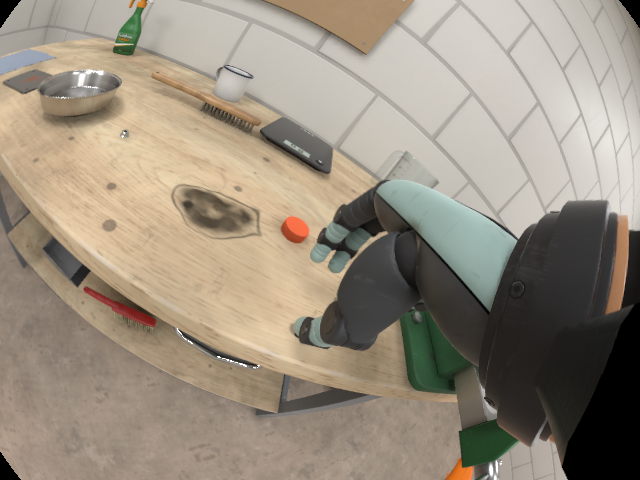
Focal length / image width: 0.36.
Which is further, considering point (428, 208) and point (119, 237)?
point (119, 237)

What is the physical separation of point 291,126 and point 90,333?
1101mm

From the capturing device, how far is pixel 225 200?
24.9cm

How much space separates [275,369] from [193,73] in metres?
0.796

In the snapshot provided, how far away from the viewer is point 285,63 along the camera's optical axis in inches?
21.01

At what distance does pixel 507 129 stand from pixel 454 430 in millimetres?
2176

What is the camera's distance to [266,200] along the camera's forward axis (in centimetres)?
29.6

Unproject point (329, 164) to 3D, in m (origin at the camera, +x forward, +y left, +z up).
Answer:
(0.490, -0.021, 0.166)

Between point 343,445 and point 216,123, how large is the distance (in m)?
1.404

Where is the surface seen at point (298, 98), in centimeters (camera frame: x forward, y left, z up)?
(60.1, 6.4, 42.3)

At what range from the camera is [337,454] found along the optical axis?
80.3cm

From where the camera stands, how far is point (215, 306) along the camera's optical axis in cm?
16.3

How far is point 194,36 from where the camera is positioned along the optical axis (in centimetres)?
45.8

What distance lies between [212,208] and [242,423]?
975 mm

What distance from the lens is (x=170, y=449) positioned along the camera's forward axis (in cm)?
47.6

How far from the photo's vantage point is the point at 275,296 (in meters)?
0.205

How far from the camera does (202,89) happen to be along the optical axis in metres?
0.450

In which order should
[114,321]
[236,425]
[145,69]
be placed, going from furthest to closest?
[236,425], [114,321], [145,69]

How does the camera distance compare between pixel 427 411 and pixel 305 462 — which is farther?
pixel 427 411

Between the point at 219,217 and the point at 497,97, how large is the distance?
2.848ft

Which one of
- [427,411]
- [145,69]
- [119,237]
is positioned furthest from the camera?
[427,411]

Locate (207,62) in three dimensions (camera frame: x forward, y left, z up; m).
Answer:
(0.522, 0.359, 0.566)
